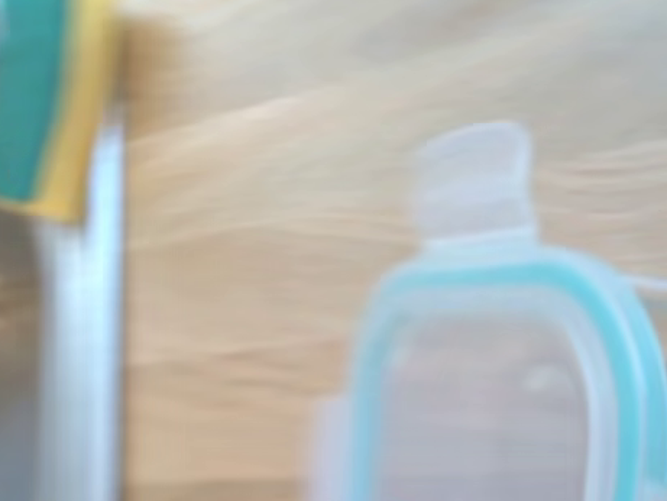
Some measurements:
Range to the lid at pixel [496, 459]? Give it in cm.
28.8 cm, roughly.
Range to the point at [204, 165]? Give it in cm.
38.5 cm, roughly.
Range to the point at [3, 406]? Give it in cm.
42.0 cm, roughly.
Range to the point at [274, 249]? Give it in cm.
35.7 cm, roughly.
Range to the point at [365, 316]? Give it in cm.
32.7 cm, roughly.
